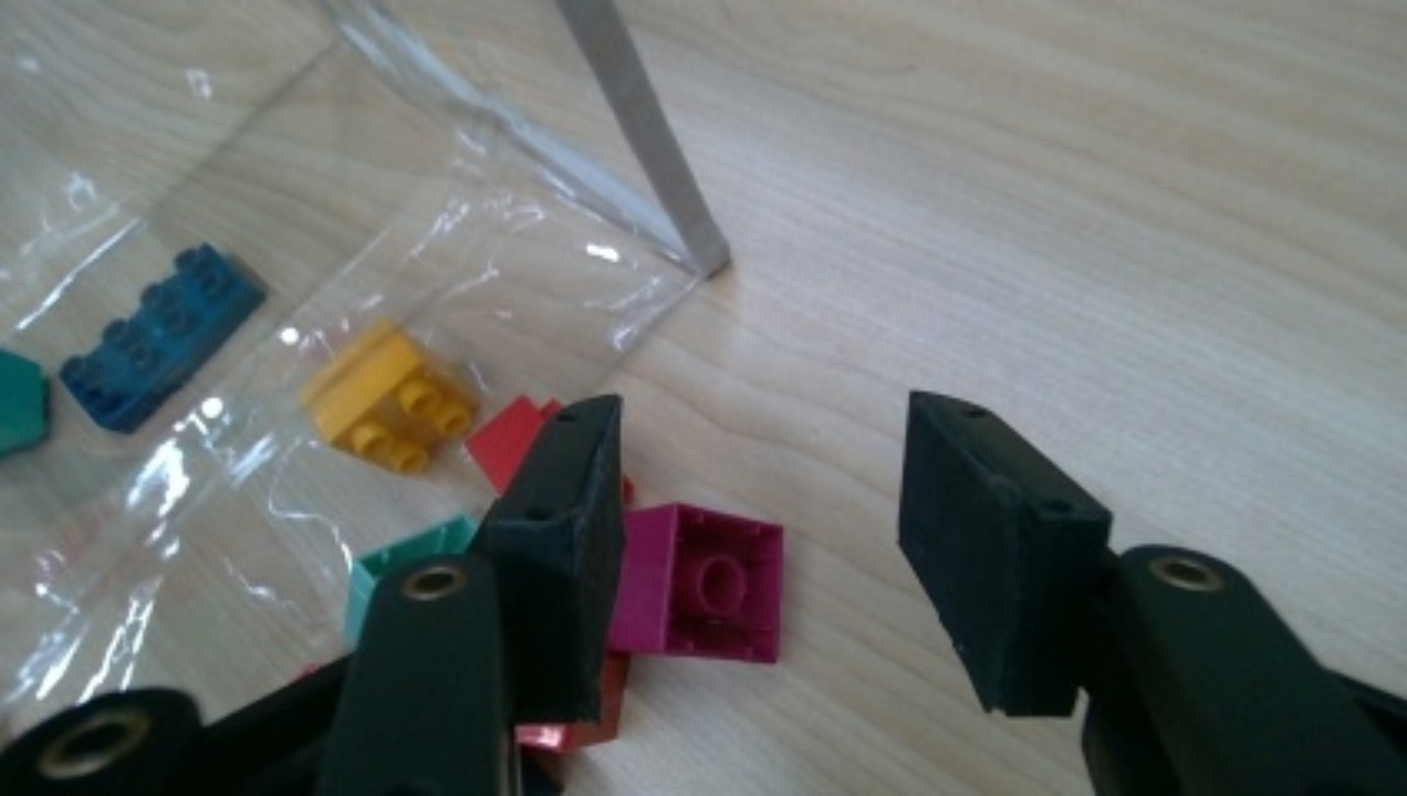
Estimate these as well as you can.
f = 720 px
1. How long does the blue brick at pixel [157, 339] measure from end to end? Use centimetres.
6.4 centimetres
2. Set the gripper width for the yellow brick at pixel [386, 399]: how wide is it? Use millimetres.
32 millimetres
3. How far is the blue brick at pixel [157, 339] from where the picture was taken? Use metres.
0.237 metres
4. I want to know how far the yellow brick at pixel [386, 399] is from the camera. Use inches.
7.1 inches
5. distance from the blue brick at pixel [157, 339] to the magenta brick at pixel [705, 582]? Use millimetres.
206 millimetres
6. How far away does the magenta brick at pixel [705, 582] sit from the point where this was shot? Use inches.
6.3 inches
